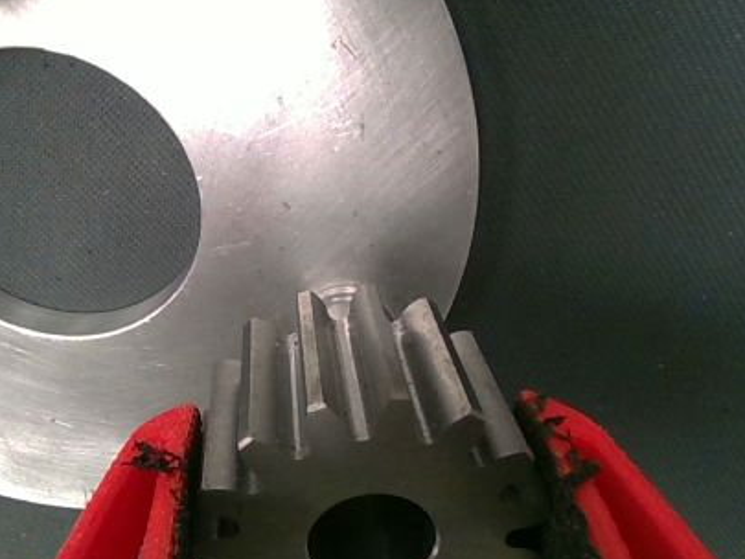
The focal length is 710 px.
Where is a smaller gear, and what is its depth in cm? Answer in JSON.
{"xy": [365, 512], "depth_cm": 9.2}
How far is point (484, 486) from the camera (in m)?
0.081
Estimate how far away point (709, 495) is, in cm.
14.0
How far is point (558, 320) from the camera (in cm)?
12.4
